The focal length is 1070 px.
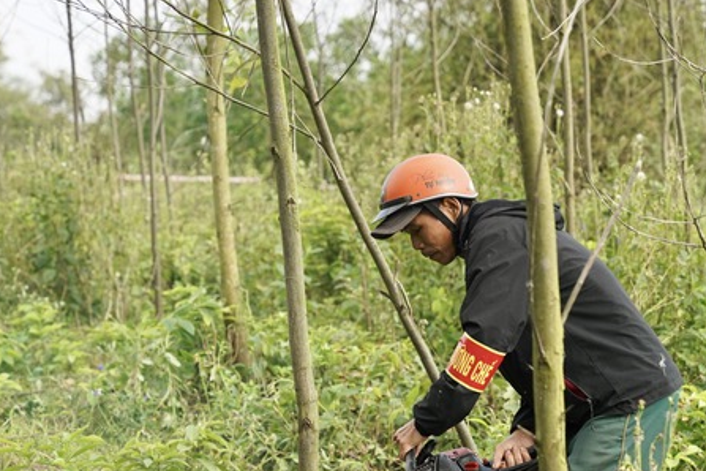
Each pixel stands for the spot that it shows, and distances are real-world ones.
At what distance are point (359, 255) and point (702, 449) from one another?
3448mm

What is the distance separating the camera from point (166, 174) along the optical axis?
946 cm

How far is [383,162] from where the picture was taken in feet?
30.2

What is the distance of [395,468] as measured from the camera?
5.38 metres

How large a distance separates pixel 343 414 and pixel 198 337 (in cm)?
138

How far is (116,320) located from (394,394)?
3.15 metres

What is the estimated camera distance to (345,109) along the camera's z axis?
21.0 metres

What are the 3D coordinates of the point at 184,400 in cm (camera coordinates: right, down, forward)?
(-92, 90, 586)

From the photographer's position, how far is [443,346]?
6.35 meters

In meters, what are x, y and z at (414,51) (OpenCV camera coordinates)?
(0.84, -2.49, 14.51)

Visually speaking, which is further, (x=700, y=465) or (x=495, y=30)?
(x=495, y=30)

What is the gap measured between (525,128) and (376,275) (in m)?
5.25

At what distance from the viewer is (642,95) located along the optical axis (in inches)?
515

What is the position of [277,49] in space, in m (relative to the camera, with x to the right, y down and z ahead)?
(-0.20, -0.50, 2.89)

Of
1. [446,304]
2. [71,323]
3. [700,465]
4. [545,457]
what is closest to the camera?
[545,457]

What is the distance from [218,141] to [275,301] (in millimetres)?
1682

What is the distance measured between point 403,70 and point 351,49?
0.77 meters

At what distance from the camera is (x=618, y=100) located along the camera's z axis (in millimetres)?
13169

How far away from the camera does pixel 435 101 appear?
24.1 feet

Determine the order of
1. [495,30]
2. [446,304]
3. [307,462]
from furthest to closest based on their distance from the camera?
[495,30]
[446,304]
[307,462]

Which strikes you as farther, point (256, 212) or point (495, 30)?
point (495, 30)

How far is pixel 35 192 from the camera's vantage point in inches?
354
